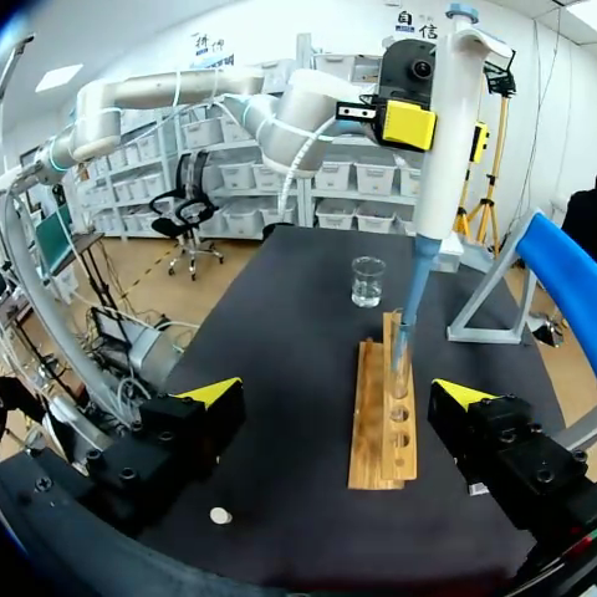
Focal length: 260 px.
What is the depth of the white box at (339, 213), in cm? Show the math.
True size ≈ 30.3 cm
Edges: (316, 211), (353, 215)
Size in the image = sqrt((353 - 316)^2 + (215 - 211)^2) = 37 px
Distance = focal length * true size / size in the image = 260 * 30.3 / 37 = 212.9 cm
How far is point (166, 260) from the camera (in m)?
2.12
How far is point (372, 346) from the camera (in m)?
0.41
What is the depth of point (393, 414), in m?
0.26
